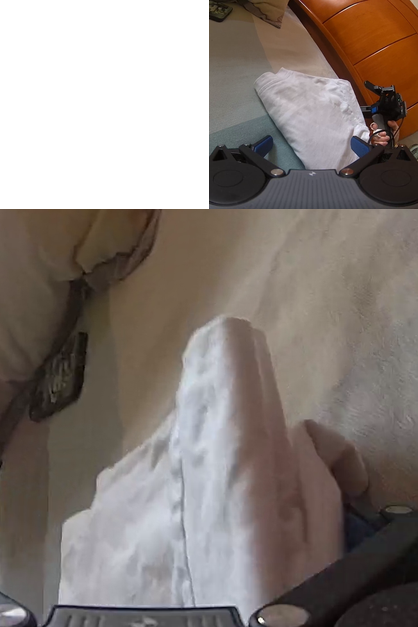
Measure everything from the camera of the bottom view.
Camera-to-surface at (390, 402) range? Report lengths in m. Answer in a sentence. Seen from the camera, the surface at (390, 402) lies at a depth of 0.147 m.
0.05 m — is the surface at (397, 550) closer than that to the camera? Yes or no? No.
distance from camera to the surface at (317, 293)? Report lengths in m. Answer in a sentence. The distance between the lens and the surface at (317, 293) is 0.189 m.
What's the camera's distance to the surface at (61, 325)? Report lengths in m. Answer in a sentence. The depth of the surface at (61, 325) is 0.533 m.
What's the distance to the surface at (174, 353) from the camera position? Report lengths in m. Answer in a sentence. By my estimate, the surface at (174, 353) is 0.297 m from the camera.
